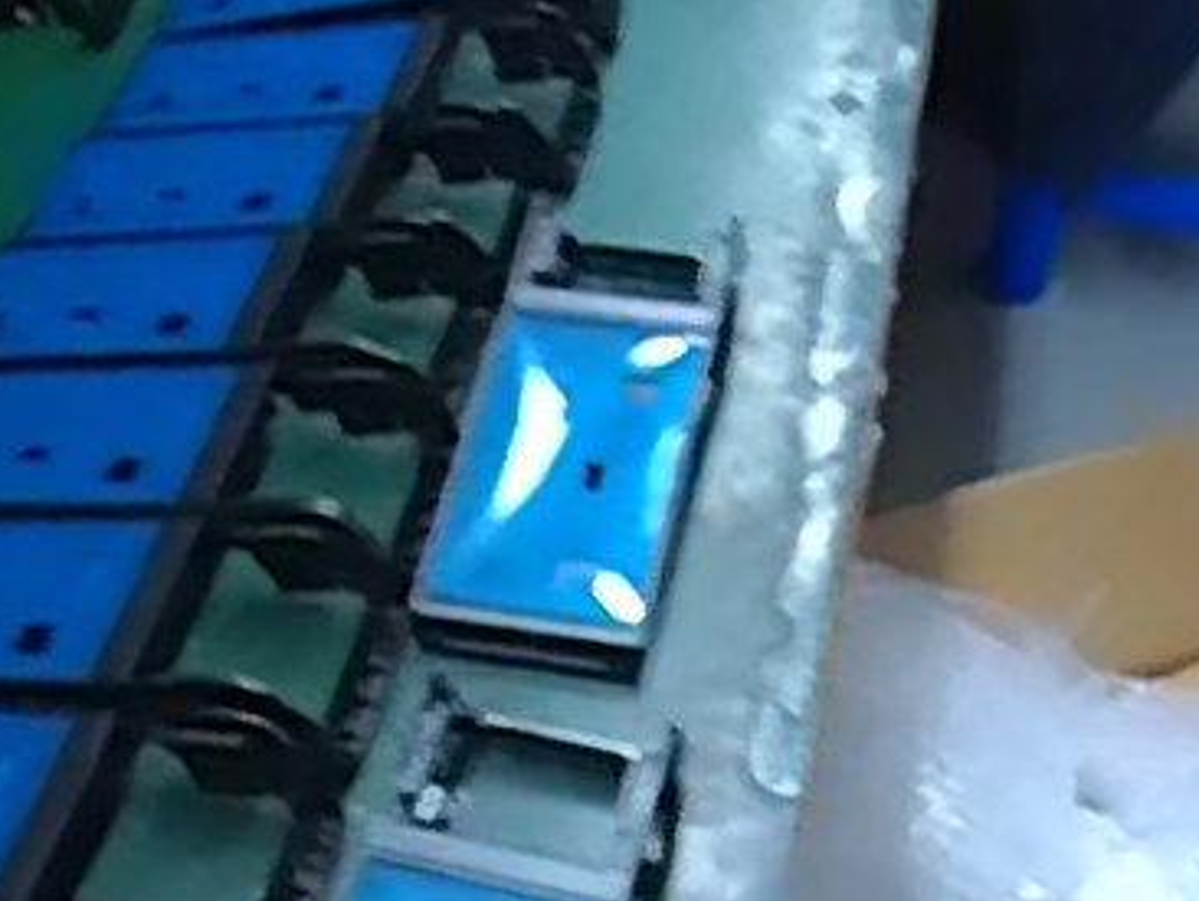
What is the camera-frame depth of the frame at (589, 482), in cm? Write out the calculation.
Edge pixels: (632, 248), (519, 655)
Real size across the view ≈ 15.0 cm
Size in the image = √((632 - 519)² + (655 - 248)²) = 422 px
Focal length ≈ 2040 px
Depth = focal length · real size / size in the image = 2040 · 15.0 / 422 = 72.5 cm
